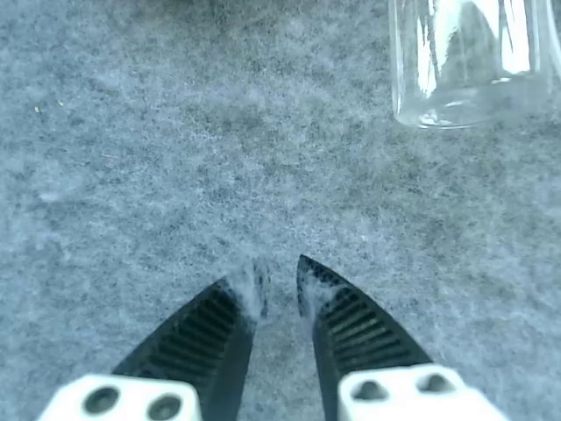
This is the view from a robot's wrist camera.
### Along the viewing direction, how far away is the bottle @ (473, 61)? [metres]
approx. 0.14 metres

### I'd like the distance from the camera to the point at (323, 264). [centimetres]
approx. 13 centimetres

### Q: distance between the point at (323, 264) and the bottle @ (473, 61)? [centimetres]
approx. 9 centimetres

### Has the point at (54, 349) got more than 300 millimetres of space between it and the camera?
no

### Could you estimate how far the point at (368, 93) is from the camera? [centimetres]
approx. 14 centimetres

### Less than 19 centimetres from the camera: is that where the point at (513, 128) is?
yes

